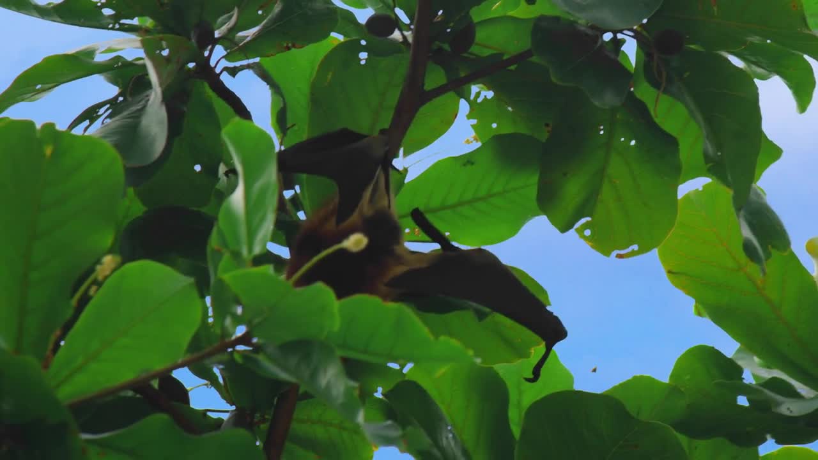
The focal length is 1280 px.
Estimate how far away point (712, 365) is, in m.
2.10
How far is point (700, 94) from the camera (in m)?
1.85
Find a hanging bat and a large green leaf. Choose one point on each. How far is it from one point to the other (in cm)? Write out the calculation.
Hanging bat: at (388, 247), depth: about 162.0 cm
Large green leaf: at (171, 442), depth: about 127.1 cm
Offset in the image plane: about 28.3 cm
Depth offset = 162.0 - 127.1 = 34.9 cm
Straight-line distance = sqrt(offset in the image plane^2 + depth offset^2) = sqrt(28.3^2 + 34.9^2) = 44.9 cm
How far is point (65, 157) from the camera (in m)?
1.24
